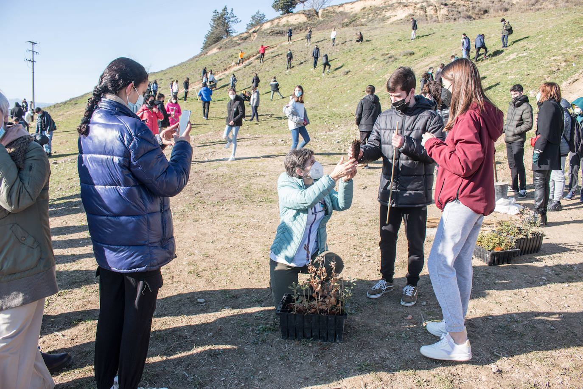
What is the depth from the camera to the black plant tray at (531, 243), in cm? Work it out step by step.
Edge pixels: (515, 246), (542, 241)
True span across the line of sight ≈ 31.5 cm
Span in pixels = √((542 - 515)² + (246 - 241)²) = 27 px
Focal length ≈ 390 px
Distance from the camera = focal length · true span / span in pixels = 390 · 31.5 / 27 = 455.0 cm
